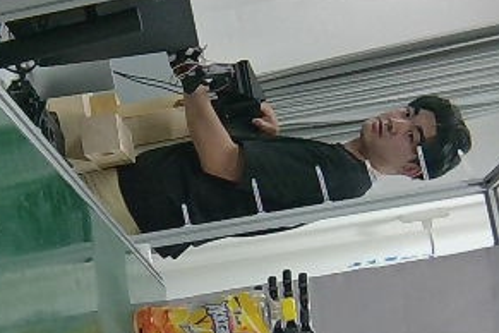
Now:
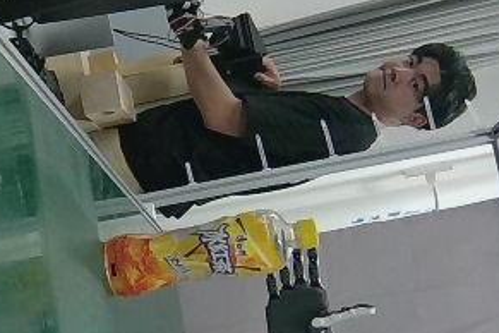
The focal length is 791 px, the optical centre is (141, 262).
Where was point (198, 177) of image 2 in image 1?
[194, 219]
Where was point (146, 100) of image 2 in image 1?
[146, 141]
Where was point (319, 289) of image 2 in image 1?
out of view
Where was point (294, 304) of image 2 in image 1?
out of view
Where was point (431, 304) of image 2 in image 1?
out of view
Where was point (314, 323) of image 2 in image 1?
out of view
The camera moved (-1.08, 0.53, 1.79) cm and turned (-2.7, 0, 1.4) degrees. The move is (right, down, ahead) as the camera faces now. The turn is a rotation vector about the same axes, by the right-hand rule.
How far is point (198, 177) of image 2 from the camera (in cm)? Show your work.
Same point in image 1: (194, 219)
Lens distortion: small
With the camera's turn undone = (194, 219) rotated by (2.7, 0, -1.4) degrees = (193, 180)
Parallax in x = 193 - 198 = -5 px, too small to triangulate
Estimated depth ≈ 188.7 cm
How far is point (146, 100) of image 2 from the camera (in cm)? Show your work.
Same point in image 1: (146, 141)
Lens distortion: small
With the camera's turn undone = (146, 141) rotated by (2.7, 0, -1.4) degrees = (143, 102)
Parallax in x = 143 - 146 = -3 px, too small to triangulate
Estimated depth ≈ 224.2 cm
